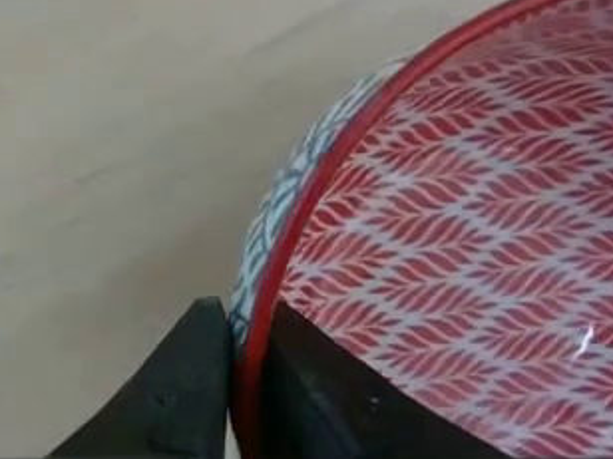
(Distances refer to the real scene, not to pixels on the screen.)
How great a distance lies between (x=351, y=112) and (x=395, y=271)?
1.45 inches

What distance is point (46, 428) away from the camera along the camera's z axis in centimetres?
15.4

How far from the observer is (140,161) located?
0.489ft

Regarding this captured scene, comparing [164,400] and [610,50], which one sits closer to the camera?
[164,400]

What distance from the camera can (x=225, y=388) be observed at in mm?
77

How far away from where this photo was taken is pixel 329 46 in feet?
0.50

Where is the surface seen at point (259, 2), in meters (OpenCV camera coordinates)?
(-0.011, -0.053, 0.149)

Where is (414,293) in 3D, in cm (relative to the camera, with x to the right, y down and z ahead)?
(1.9, 1.2, 12.7)

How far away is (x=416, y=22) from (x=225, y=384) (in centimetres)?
10.8

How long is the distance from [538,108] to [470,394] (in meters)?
0.06

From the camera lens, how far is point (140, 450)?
59mm

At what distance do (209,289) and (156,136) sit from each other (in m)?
0.04

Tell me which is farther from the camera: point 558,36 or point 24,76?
point 24,76

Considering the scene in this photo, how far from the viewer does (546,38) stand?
11.6cm

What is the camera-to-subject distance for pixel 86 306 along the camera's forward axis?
151 millimetres

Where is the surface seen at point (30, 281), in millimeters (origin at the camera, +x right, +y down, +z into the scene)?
(-67, 13, 148)

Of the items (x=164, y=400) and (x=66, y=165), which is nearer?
(x=164, y=400)

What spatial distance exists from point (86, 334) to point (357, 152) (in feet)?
0.27

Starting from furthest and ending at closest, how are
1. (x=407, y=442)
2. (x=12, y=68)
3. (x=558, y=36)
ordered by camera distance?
1. (x=12, y=68)
2. (x=558, y=36)
3. (x=407, y=442)

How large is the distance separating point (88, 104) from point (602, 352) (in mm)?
121

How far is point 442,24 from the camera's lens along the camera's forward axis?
0.16m

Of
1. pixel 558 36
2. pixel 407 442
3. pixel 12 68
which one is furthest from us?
pixel 12 68

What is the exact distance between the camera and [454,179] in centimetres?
12.4
